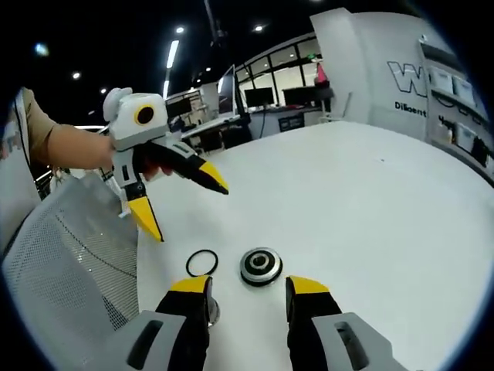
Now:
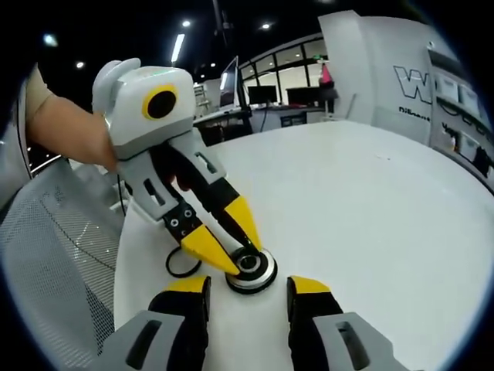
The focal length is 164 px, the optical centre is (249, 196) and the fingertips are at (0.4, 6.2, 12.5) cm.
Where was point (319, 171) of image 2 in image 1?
[318, 176]
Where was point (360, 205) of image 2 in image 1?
[356, 207]
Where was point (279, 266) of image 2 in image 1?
[284, 263]
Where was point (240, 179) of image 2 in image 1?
[244, 186]
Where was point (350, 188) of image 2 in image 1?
[346, 191]
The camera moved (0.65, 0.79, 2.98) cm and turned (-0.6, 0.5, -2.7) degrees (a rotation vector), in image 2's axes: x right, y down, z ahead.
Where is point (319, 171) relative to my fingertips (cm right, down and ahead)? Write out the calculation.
Match in image 1: (318, 176)
Lens distortion: small
Corrected for the turn = (318, 176) rotated by (0.6, -0.5, 2.7) degrees = (317, 178)
Shift in y = 178 - 171 = 7 px, too small to triangulate
Depth by eye ≈ 28.5 cm
Right of the camera ≈ 13.4 cm
Down from the camera ≈ -4.7 cm
Offset = (right, down, depth) - fingertips = (13.4, -4.7, 28.5) - (0.4, 6.2, 12.5) = (13.0, -10.9, 16.0) cm
Between the fingers? no
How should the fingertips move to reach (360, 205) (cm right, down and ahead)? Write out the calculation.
Match in image 1: (356, 207)
Lens distortion: too large to triangulate
Depth by eye ≈ 18.7 cm
Right of the camera ≈ 15.4 cm
Down from the camera ≈ 1.2 cm
Offset = (right, down, depth) - fingertips = (15.4, 1.2, 18.7) - (0.4, 6.2, 12.5) = (15.0, -5.0, 6.2) cm
Between the fingers? no
